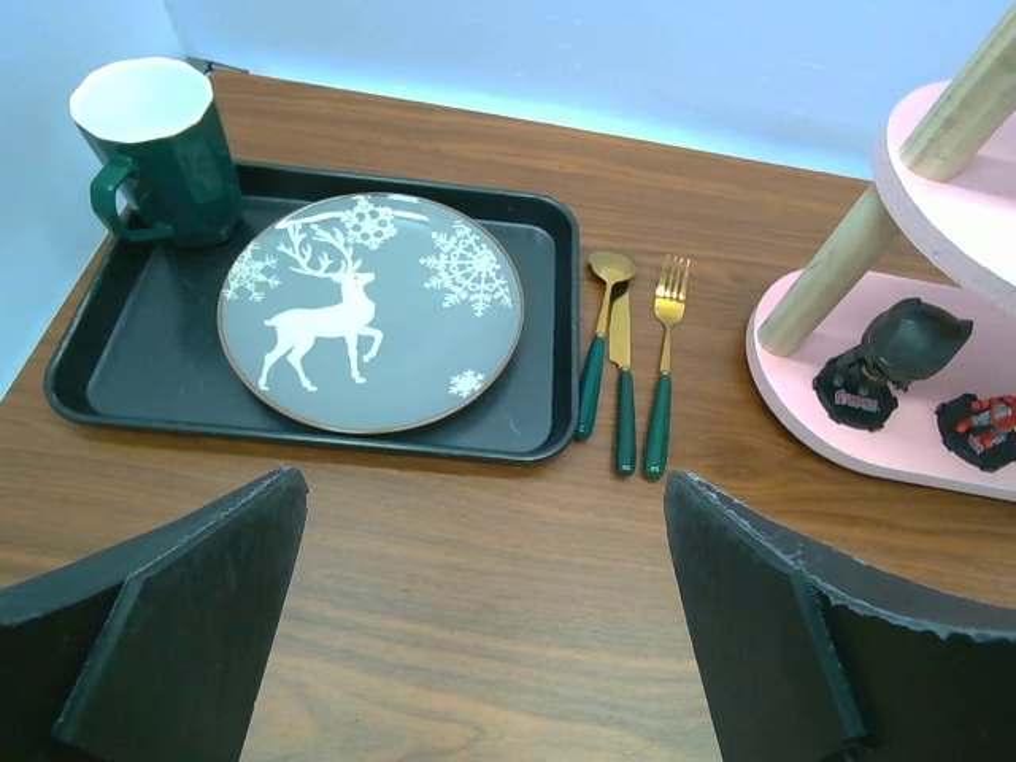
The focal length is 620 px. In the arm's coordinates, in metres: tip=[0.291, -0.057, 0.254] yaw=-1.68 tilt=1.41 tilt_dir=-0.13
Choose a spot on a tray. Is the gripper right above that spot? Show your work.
Tray: at (138, 361)
Going straight down, the gripper lands at: (460, 654)
Gap right in the image ≈ -0.228 m
Gap up in the image ≈ 0.184 m
Image right, in the arm's axes = (cos(yaw), sin(yaw)) = (cos(-1.68), sin(-1.68)) = (-0.109, -0.994)
Image up, in the arm's axes = (-sin(yaw), cos(yaw)) = (0.994, -0.109)
Move = gap right × image right + gap up × image up = -0.228 × (-0.109, -0.994) + 0.184 × (0.994, -0.109) = (0.208, 0.207) m
New position = tip + move = (0.291, -0.057) + (0.208, 0.207) = (0.499, 0.150) m
Length of the move = √(0.208² + 0.207²) = 0.293 m
Lined up (within 0.02 m)? 0.293 ≥ 0.02, so no
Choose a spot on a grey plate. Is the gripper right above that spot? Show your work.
Grey plate: at (372, 308)
Going straight down, the gripper lands at: (460, 654)
Gap right in the image ≈ -0.075 m
Gap up in the image ≈ 0.233 m
Image right, in the arm's axes = (cos(yaw), sin(yaw)) = (cos(-1.68), sin(-1.68)) = (-0.109, -0.994)
Image up, in the arm's axes = (-sin(yaw), cos(yaw)) = (0.994, -0.109)
Move = gap right × image right + gap up × image up = -0.075 × (-0.109, -0.994) + 0.233 × (0.994, -0.109) = (0.240, 0.049) m
New position = tip + move = (0.291, -0.057) + (0.240, 0.049) = (0.531, -0.008) m
Length of the move = √(0.240² + 0.049²) = 0.245 m
Lined up (within 0.02 m)? 0.245 ≥ 0.02, so no
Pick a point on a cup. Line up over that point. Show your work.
Cup: at (146, 115)
Going straight down, the gripper lands at: (460, 654)
Gap right in the image ≈ -0.214 m
Gap up in the image ≈ 0.296 m
Image right, in the arm's axes = (cos(yaw), sin(yaw)) = (cos(-1.68), sin(-1.68)) = (-0.109, -0.994)
Image up, in the arm's axes = (-sin(yaw), cos(yaw)) = (0.994, -0.109)
Move = gap right × image right + gap up × image up = -0.214 × (-0.109, -0.994) + 0.296 × (0.994, -0.109) = (0.318, 0.180) m
New position = tip + move = (0.291, -0.057) + (0.318, 0.180) = (0.609, 0.123) m
Length of the move = √(0.318² + 0.180²) = 0.365 m
Lined up before moving (within 0.02 m)? 0.365 ≥ 0.02, so no
